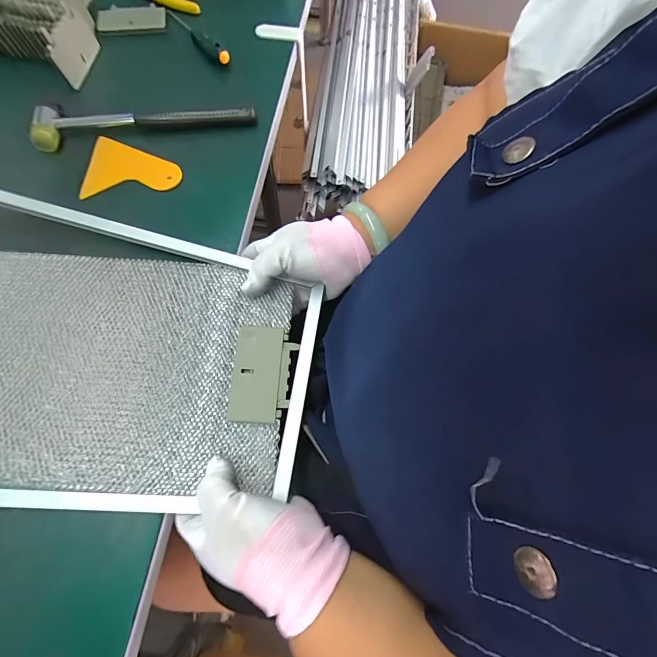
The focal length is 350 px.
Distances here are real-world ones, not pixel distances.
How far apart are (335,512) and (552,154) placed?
0.30 meters

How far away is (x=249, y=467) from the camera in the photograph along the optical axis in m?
0.28

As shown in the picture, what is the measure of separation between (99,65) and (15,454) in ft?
1.74

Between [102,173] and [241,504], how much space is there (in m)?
0.37

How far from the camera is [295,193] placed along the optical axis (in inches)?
49.93

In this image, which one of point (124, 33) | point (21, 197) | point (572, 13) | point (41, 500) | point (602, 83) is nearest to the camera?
point (602, 83)

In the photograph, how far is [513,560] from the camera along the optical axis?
0.12 metres

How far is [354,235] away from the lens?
30.9 centimetres

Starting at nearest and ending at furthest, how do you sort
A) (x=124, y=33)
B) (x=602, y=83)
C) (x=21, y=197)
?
(x=602, y=83) < (x=21, y=197) < (x=124, y=33)

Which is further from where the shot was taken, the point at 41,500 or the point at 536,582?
the point at 41,500

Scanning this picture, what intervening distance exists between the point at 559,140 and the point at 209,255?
0.28 m

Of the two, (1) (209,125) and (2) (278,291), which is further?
(1) (209,125)

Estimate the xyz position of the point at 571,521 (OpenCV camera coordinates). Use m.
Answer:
(0.080, 0.064, 0.115)

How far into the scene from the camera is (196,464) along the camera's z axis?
27.8 cm

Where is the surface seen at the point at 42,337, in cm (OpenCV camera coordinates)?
(-25.4, 0.8, 30.8)

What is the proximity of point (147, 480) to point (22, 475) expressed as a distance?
9.0cm

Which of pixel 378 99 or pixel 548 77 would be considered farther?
pixel 378 99

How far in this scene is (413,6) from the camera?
33.40 inches

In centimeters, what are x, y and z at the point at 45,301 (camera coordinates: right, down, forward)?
(-26.0, -2.5, 31.9)

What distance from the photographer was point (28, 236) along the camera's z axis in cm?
34.8

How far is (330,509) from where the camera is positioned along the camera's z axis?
313 millimetres

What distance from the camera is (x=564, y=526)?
0.12 meters

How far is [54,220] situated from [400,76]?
0.65m
